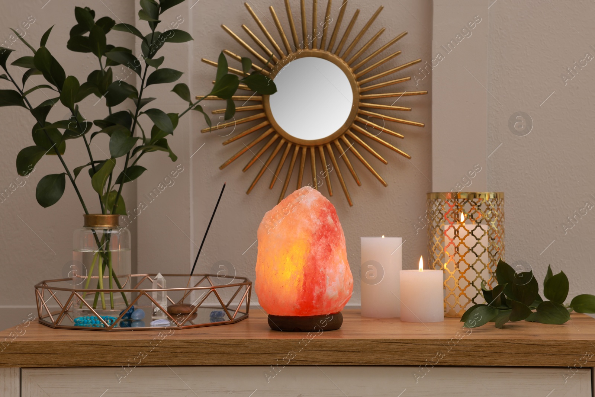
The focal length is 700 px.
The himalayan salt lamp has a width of 4.7 inches.
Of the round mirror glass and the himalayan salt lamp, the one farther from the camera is the round mirror glass.
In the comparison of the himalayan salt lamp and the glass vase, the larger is the himalayan salt lamp.
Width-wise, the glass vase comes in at 3.0 inches.
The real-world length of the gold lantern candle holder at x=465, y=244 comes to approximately 7.1 inches.
